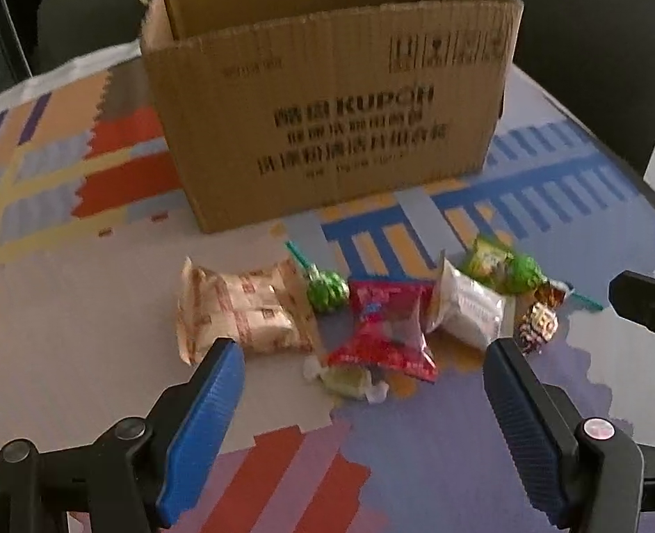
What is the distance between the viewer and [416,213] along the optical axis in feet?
1.007

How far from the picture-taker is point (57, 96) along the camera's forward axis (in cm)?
48.4

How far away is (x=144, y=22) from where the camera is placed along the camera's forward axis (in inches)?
8.17

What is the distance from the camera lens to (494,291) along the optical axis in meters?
0.253

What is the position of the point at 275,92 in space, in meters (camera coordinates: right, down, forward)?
(-0.031, -0.096, 0.224)

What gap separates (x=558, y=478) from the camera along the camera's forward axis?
0.202 ft

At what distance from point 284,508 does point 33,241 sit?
12.06 inches

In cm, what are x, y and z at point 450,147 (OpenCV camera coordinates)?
(8.9, -8.7, 29.4)

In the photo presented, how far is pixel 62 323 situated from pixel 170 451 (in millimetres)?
254

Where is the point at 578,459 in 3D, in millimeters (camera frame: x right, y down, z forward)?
(45, 37, 64)

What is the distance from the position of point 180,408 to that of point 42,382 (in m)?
0.231

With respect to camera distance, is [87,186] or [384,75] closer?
[384,75]

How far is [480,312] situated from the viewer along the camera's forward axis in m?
0.223

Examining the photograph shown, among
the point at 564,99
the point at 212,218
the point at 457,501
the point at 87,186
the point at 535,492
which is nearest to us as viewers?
the point at 535,492

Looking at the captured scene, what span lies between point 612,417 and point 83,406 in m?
0.324

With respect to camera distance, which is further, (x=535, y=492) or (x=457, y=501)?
(x=457, y=501)

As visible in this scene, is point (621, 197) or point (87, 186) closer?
point (621, 197)

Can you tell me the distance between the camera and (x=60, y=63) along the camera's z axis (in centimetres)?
61.5

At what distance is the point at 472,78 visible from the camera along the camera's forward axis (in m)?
0.247

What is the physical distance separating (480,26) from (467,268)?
0.151 meters

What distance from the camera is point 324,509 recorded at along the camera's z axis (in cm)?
19.4

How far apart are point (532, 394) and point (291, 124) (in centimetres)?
20.9

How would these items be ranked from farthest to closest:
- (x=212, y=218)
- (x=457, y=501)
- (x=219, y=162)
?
(x=212, y=218) > (x=219, y=162) > (x=457, y=501)
